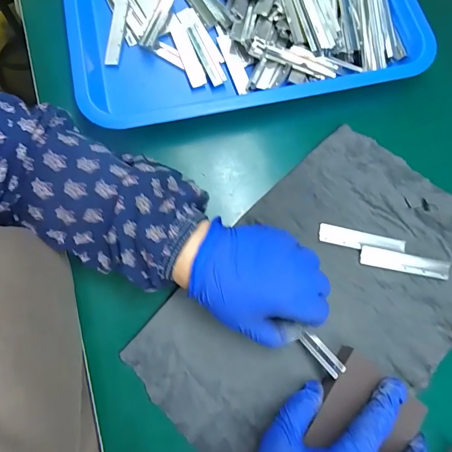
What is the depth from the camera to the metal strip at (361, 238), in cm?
34.0
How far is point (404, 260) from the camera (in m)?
0.331
